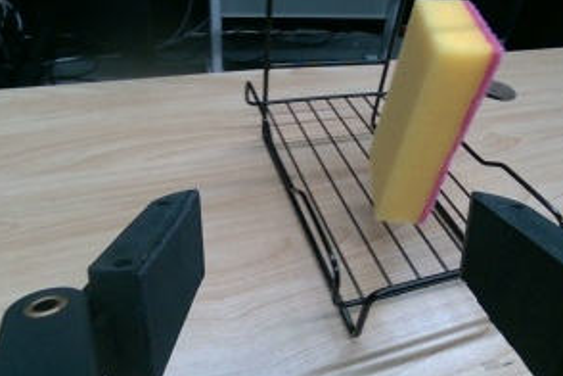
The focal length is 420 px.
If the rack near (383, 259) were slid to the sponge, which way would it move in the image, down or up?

up

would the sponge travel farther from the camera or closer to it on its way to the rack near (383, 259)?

farther

